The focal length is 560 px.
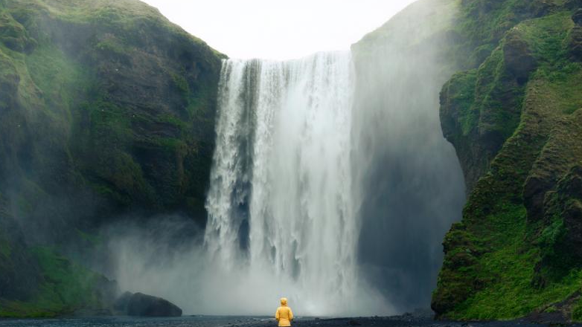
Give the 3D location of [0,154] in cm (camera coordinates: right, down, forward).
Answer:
(-2752, -81, 5258)

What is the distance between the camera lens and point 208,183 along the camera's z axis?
6812 cm

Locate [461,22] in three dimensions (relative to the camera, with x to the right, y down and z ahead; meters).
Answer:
(18.82, -15.54, 61.56)

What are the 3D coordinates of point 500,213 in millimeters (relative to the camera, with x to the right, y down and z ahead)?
(14212, 3410, 37841)

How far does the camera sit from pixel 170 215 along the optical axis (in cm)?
6633

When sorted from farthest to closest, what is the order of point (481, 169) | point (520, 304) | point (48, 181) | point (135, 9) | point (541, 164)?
point (135, 9) > point (48, 181) > point (481, 169) > point (541, 164) > point (520, 304)

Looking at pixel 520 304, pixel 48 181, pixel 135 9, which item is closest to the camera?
pixel 520 304

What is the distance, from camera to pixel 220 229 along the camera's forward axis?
66601mm

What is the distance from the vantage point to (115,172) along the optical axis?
62.0 meters

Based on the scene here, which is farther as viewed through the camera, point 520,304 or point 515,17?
point 515,17

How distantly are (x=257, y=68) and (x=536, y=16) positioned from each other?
33285 millimetres

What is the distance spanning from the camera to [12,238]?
1958 inches

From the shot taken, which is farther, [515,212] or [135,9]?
[135,9]

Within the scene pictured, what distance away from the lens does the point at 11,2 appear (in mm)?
67798

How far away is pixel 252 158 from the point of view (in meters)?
67.7

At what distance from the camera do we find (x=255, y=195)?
217 feet

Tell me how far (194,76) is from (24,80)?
19.6 meters

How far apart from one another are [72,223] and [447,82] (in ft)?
135

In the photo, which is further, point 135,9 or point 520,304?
point 135,9

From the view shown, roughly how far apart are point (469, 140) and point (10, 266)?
41032mm

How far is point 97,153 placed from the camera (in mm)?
62639

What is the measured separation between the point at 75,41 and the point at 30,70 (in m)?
7.48

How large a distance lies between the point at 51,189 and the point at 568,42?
1976 inches
